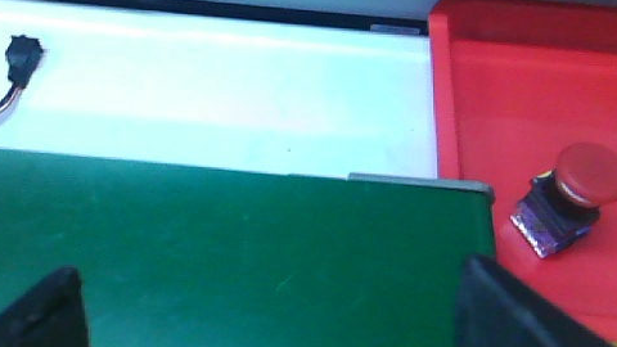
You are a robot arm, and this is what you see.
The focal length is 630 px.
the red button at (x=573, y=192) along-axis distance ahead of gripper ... 19.6 centimetres
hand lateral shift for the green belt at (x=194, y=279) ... left: 3.6 centimetres
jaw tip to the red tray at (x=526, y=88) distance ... 38.5 centimetres
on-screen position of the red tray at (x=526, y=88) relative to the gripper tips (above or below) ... above
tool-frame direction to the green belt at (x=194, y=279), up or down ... down
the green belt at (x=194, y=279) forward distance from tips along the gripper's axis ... 16.2 centimetres
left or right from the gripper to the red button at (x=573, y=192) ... right
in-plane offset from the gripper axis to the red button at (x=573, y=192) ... right: 15.7 centimetres / down: 7.0 centimetres
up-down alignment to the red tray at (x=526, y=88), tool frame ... down: 5.4 centimetres
